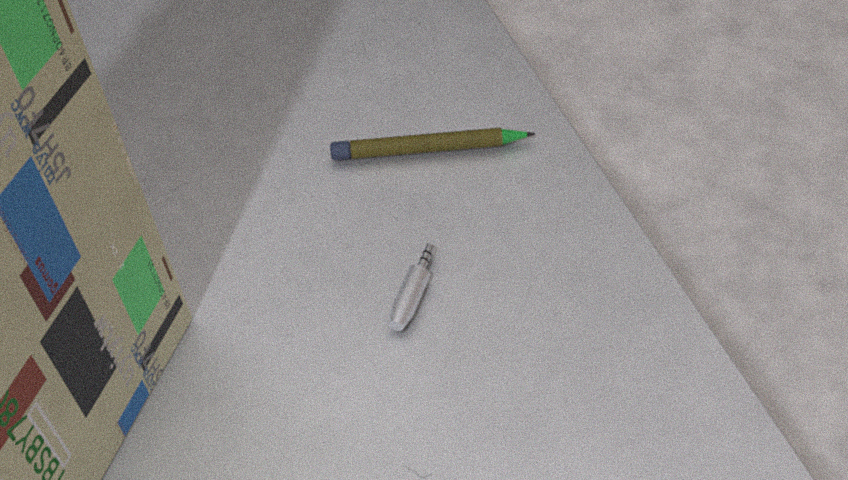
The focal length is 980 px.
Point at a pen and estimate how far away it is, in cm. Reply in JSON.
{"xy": [424, 143], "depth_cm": 41.3}
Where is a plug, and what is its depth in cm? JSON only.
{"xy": [410, 291], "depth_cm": 35.9}
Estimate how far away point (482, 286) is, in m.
0.37
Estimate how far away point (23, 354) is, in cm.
27.1
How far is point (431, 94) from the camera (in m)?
0.44
